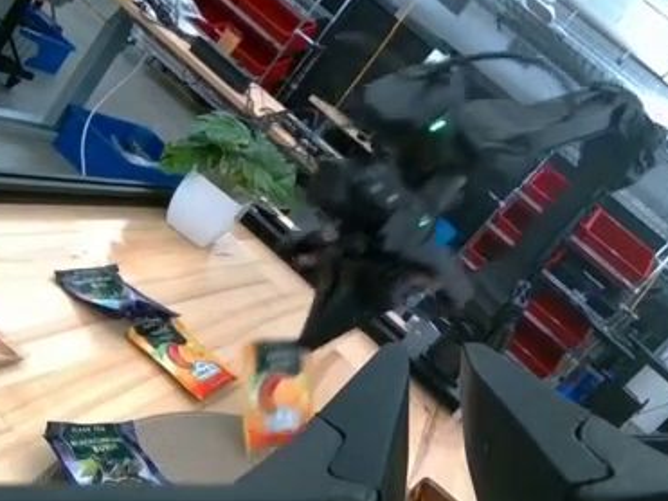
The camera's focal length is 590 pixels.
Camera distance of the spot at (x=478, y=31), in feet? 15.2
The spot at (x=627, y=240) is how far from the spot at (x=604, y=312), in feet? 1.9
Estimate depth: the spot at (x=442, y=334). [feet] 2.5
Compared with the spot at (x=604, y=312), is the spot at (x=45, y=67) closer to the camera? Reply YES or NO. YES
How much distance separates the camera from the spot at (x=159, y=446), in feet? 1.2
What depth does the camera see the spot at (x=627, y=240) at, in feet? 13.5
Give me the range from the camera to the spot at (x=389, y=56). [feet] 15.8
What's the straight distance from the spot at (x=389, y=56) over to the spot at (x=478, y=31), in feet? 2.4
